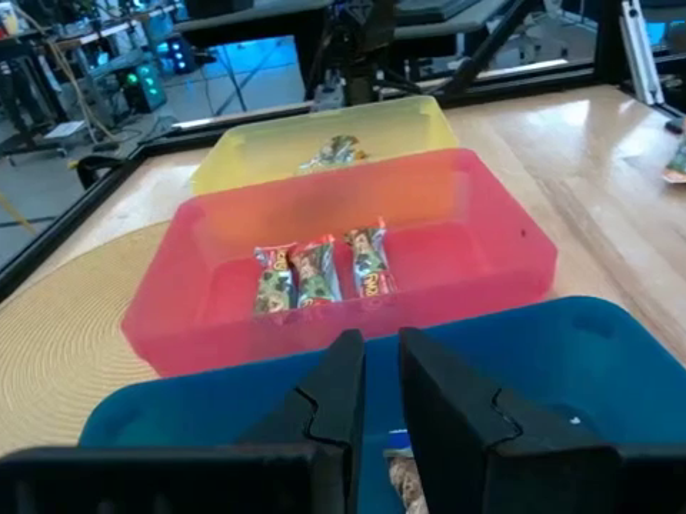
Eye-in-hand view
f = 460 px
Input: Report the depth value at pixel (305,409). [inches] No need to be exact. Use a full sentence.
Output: From where the picture was taken, pixel (305,409) is about 3 inches away.
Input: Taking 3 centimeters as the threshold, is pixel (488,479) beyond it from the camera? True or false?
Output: True
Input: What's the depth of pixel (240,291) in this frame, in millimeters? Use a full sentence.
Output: From where the picture was taken, pixel (240,291) is about 395 millimeters away.
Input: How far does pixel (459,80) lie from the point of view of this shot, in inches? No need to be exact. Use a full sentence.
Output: Pixel (459,80) is at a depth of 28 inches.
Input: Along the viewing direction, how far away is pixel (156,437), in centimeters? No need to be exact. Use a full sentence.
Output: Pixel (156,437) has a depth from the camera of 22 centimeters.
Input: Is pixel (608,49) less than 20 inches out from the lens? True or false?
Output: False
